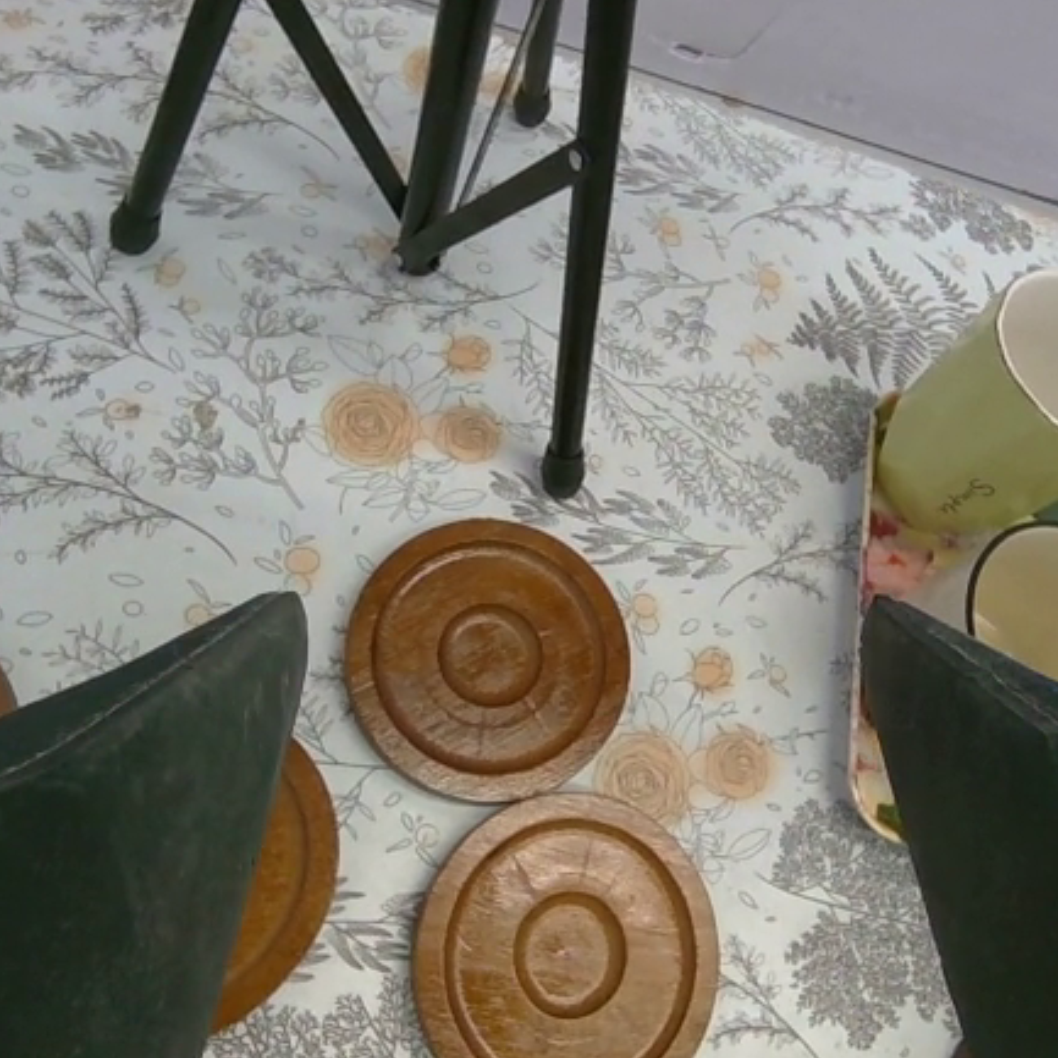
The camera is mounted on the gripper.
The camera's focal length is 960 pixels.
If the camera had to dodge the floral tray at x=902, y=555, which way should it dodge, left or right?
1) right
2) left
2
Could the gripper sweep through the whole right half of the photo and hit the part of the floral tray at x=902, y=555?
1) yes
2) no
1
